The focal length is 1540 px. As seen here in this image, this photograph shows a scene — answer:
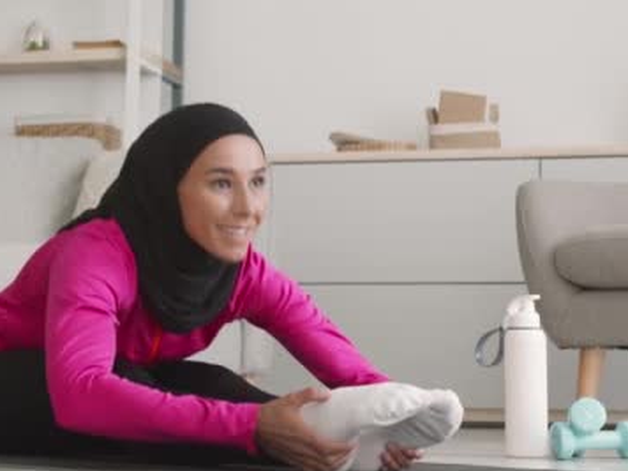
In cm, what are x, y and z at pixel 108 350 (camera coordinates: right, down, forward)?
(-28, 15, 207)

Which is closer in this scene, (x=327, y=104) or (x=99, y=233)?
(x=99, y=233)

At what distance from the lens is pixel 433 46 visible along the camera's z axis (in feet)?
18.1

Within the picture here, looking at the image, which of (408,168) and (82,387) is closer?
(82,387)

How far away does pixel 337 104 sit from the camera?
5572 millimetres

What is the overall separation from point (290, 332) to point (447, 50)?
3.26 meters

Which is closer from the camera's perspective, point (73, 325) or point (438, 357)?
point (73, 325)

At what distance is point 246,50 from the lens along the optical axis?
5.67m

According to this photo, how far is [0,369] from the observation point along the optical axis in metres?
2.39

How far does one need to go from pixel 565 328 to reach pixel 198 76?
7.67ft

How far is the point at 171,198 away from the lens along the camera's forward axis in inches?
84.6

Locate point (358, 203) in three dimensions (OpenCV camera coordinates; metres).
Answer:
(0.15, -0.10, 4.99)

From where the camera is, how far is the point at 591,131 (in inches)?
210

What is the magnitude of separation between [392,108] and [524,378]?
2.78 m

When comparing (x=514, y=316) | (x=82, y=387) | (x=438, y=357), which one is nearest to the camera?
(x=82, y=387)

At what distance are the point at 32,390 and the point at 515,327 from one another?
3.13ft

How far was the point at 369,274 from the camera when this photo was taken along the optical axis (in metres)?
4.95

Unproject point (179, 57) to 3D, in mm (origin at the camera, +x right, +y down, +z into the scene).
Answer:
(-499, -659, 5688)

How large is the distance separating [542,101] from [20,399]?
3.34m

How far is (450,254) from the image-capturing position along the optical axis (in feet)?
16.0

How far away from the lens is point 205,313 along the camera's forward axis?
2254mm

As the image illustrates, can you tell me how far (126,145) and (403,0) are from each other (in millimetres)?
1124

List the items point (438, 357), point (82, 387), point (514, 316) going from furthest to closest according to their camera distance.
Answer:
point (438, 357) → point (514, 316) → point (82, 387)
